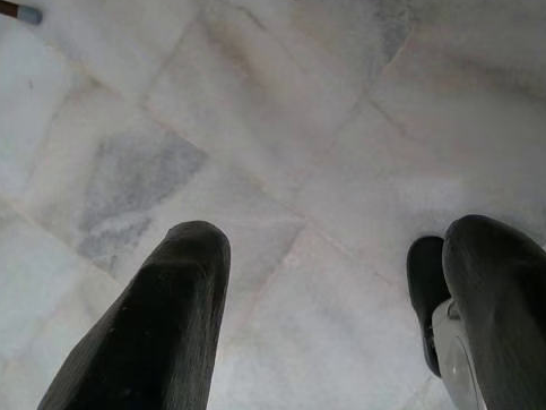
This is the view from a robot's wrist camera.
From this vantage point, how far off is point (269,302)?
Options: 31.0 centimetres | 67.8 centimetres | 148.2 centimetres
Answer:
67.8 centimetres
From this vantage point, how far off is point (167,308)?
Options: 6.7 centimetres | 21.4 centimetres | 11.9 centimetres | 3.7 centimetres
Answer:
6.7 centimetres
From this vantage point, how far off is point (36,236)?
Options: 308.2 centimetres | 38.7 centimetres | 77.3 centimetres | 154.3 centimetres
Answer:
77.3 centimetres
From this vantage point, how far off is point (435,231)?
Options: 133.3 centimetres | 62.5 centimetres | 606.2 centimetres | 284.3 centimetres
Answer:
62.5 centimetres
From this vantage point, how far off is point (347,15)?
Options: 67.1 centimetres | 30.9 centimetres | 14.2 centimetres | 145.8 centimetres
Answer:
67.1 centimetres
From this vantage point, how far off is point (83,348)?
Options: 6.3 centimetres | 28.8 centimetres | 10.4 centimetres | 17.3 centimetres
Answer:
6.3 centimetres
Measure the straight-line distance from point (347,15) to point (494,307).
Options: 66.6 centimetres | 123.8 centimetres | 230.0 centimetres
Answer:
66.6 centimetres
